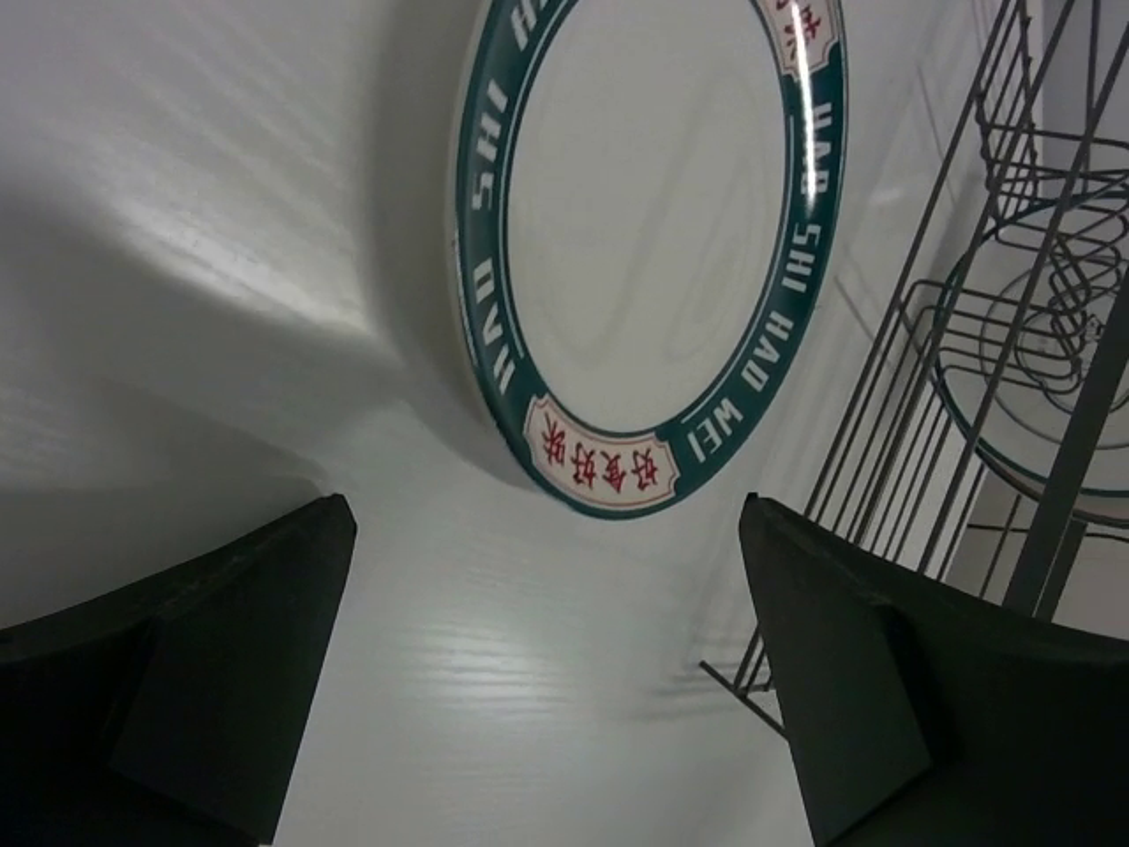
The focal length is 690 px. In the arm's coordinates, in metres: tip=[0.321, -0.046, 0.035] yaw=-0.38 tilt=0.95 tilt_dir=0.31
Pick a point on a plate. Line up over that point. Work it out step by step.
Plate: at (653, 145)
Spot straight below the gripper: (446, 470)
Error right in the picture ≈ 0.071 m
Error up in the picture ≈ 0.077 m
Picture right, in the arm's axes = (cos(yaw), sin(yaw)) = (cos(-0.38), sin(-0.38)) = (0.929, -0.371)
Picture up, in the arm's axes = (-sin(yaw), cos(yaw)) = (0.371, 0.929)
Move = error right · picture right + error up · picture up = 0.071 · (0.929, -0.371) + 0.077 · (0.371, 0.929) = (0.095, 0.045) m
Goal = tip + move = (0.321, -0.046) + (0.095, 0.045) = (0.416, -0.001) m
Distance to move = √(0.095² + 0.045²) = 0.105 m
Lined up to begin with (within 0.02 m)? 0.105 ≥ 0.02, so no
